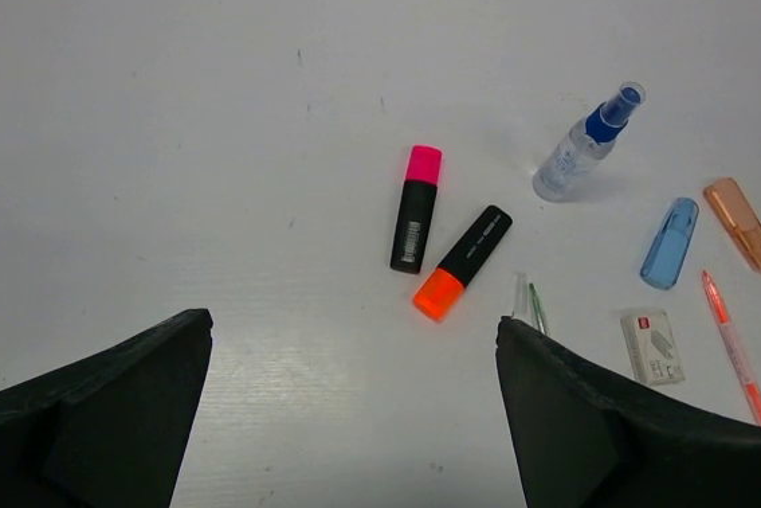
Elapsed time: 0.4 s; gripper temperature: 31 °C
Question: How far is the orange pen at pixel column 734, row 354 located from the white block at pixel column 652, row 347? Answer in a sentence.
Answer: Taking depth into account, the orange pen at pixel column 734, row 354 and the white block at pixel column 652, row 347 are 7.6 centimeters apart.

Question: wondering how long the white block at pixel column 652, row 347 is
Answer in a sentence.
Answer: The overall length of the white block at pixel column 652, row 347 works out to 5.6 centimeters.

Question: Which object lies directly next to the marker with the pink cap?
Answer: A black marker with an orange cap lies next to it.

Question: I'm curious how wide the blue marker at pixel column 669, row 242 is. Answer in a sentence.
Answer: The blue marker at pixel column 669, row 242 measures 2.6 centimeters across.

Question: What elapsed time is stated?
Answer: 0.4 s

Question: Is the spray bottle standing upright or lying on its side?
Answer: The spray bottle is standing upright.

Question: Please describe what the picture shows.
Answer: The picture shows a white surface holding several highlighters, a clear spray bottle, a small white box and slender pens, with two dark gripper fingers at the lower edge.

